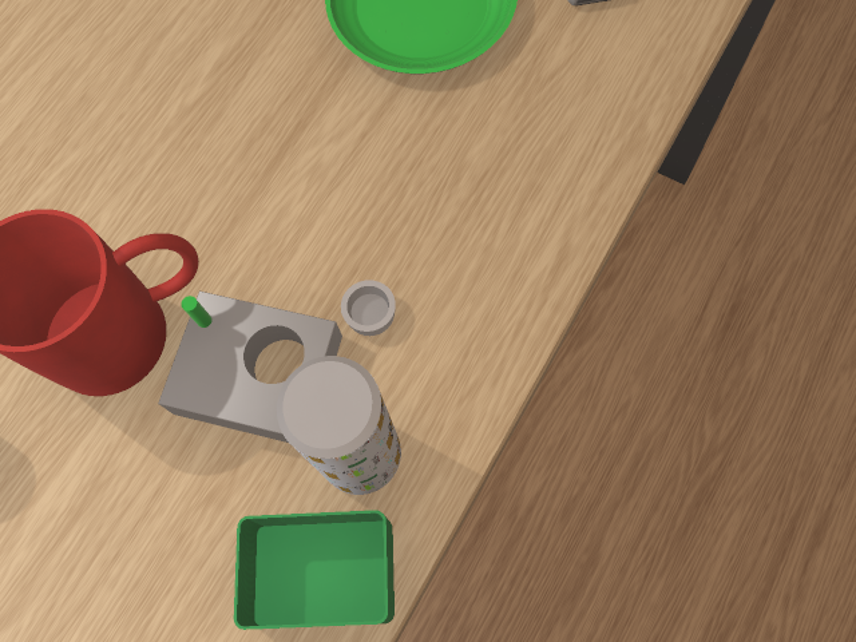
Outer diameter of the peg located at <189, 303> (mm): 10
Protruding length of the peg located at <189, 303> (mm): 32
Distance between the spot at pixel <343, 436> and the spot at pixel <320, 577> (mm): 149
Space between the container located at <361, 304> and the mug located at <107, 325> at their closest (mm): 97
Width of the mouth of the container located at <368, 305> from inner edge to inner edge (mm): 29
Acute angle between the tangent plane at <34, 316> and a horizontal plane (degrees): 88
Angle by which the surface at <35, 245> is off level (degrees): 90
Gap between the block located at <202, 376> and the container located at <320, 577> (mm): 47
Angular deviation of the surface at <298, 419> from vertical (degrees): 90
